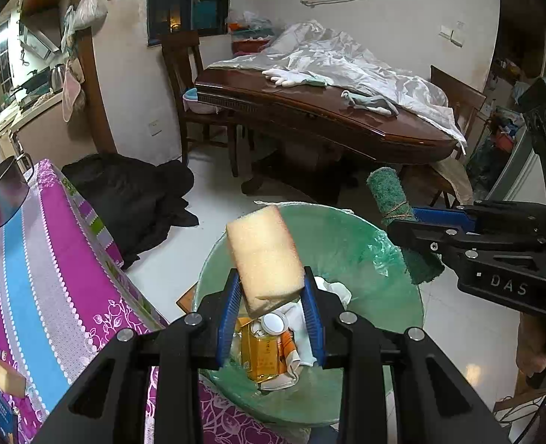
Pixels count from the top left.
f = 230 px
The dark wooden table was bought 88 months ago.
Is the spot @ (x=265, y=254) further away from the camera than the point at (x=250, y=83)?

No.

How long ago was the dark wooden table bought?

88 months ago

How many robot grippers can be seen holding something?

Two grippers are each holding something.

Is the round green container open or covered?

It is open at the top, with its contents visible.

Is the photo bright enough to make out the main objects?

Yes, the scene is lit well enough to see the main objects clearly.

